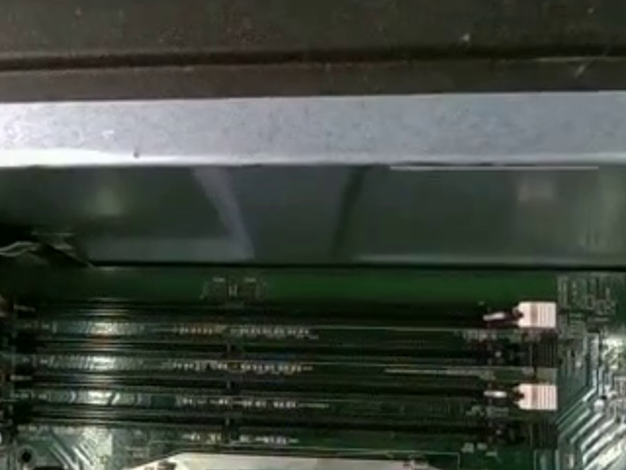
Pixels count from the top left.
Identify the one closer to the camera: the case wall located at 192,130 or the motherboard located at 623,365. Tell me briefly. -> The case wall.
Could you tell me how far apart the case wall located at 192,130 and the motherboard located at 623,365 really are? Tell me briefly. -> ~0.177 meters
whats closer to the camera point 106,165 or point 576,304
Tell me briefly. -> point 106,165
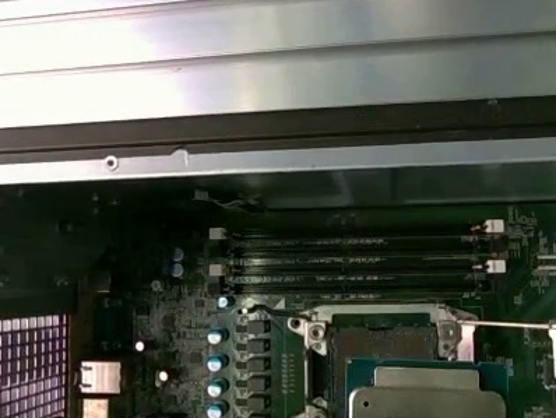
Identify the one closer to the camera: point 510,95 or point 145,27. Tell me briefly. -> Point 510,95.
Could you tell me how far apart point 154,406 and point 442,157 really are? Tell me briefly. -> ~0.238 meters
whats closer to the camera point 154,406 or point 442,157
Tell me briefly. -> point 442,157
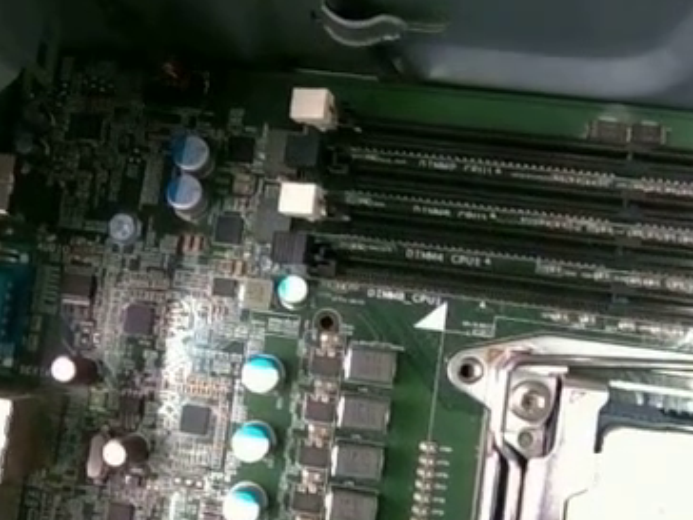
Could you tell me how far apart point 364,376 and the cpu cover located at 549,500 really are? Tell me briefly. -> ~0.046 meters
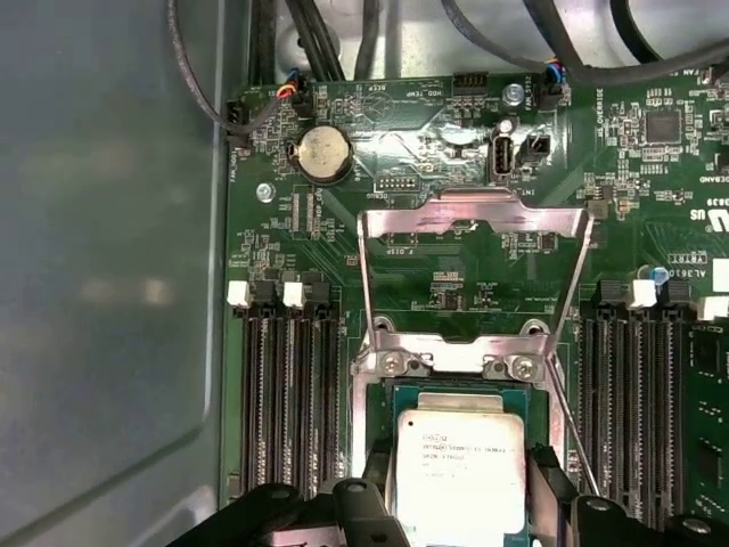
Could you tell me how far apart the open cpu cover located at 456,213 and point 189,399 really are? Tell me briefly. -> ~0.111 meters
